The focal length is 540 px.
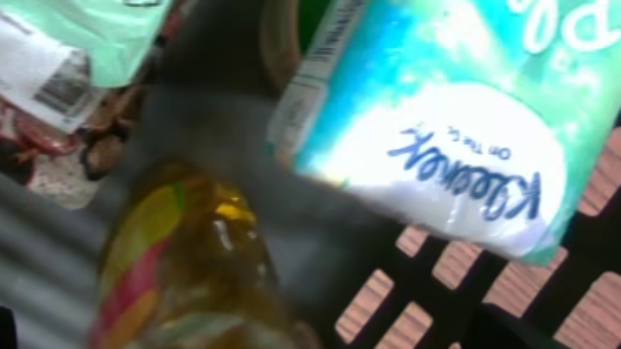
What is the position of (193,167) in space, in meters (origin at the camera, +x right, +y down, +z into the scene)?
(-0.043, -0.003, 0.193)

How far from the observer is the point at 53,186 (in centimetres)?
17.2

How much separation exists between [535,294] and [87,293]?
146 mm

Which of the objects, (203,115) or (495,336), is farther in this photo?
(203,115)

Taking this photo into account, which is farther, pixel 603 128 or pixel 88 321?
pixel 88 321

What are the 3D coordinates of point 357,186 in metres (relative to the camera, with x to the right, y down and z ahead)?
(0.007, 0.002, 0.091)

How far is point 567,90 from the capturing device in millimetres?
94

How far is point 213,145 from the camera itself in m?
0.195

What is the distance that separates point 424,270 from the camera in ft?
0.594

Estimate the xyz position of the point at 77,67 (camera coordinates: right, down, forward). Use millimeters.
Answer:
(-67, -30, 145)

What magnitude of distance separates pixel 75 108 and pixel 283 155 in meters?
0.091

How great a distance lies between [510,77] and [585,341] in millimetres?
71

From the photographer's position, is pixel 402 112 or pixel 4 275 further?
pixel 4 275

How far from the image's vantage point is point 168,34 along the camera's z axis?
16.9 centimetres

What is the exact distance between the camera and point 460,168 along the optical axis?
9.4cm

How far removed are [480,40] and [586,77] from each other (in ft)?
0.067

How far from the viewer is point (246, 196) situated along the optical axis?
20.2cm

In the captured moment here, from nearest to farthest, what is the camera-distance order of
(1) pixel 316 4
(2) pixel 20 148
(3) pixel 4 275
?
(1) pixel 316 4 → (2) pixel 20 148 → (3) pixel 4 275

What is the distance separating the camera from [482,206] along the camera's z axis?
0.096 m

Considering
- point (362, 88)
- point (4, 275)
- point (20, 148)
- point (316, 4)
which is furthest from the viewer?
point (4, 275)

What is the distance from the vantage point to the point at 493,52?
0.089 meters

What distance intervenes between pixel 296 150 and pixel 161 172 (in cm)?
11.3

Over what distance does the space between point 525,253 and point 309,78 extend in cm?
4.8
